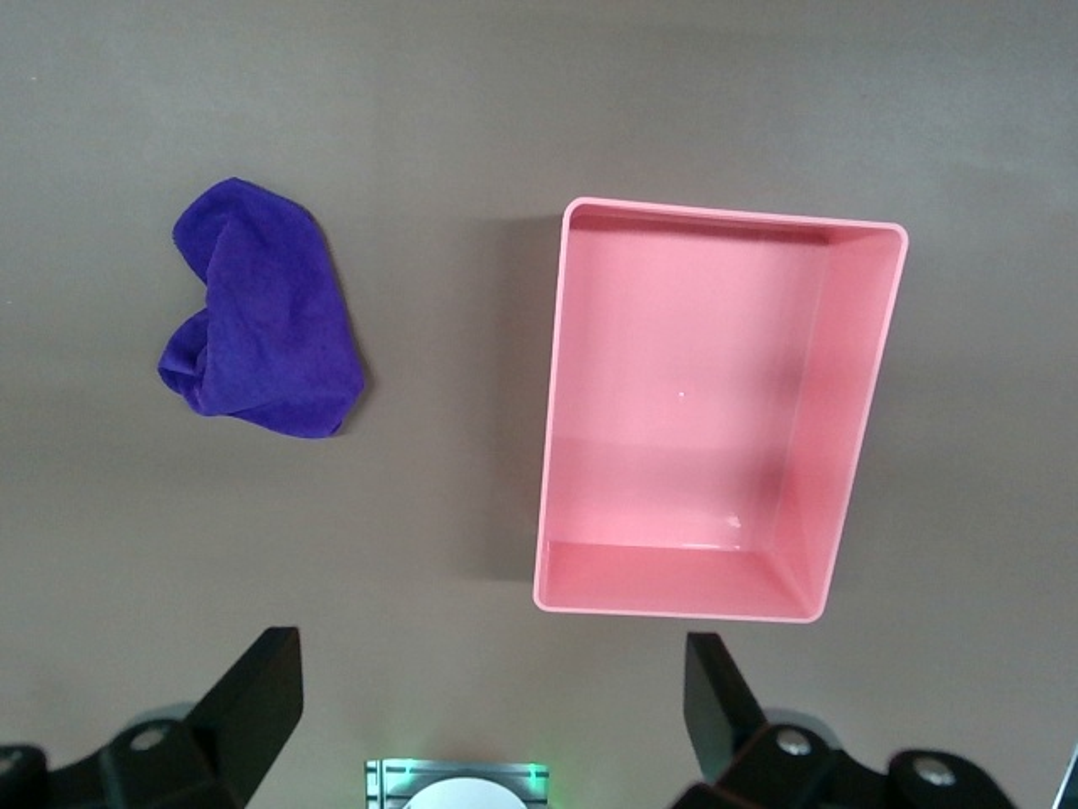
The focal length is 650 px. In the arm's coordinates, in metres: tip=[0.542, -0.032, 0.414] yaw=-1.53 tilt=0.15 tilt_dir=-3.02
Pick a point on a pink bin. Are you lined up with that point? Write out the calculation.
Pink bin: at (720, 336)
Where the gripper would land: (518, 349)
Error right in the image ~ 0.174 m
Error up in the image ~ 0.009 m
Image right, in the arm's axes = (cos(yaw), sin(yaw)) = (cos(-1.53), sin(-1.53)) = (0.041, -0.999)
Image up, in the arm's axes = (-sin(yaw), cos(yaw)) = (0.999, 0.041)
Move = error right * image right + error up * image up = 0.174 * (0.041, -0.999) + 0.009 * (0.999, 0.041) = (0.016, -0.173) m
Target = tip + move = (0.542, -0.032) + (0.016, -0.173) = (0.558, -0.205) m
Distance to move = sqrt(0.016**2 + (-0.173)**2) = 0.174 m
Lined up (within 0.02 m)? 0.174 >= 0.02, so no
